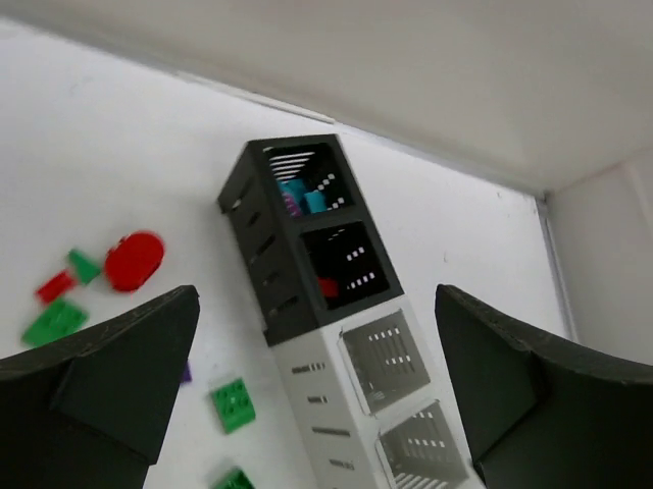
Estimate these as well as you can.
The horizontal direction the small red lego at pixel (x=62, y=282) must move in the image to reach the green studded lego at pixel (x=232, y=401) is right.
In image terms, the vertical direction the small red lego at pixel (x=62, y=282) must move to reach the green studded lego at pixel (x=232, y=401) is down.
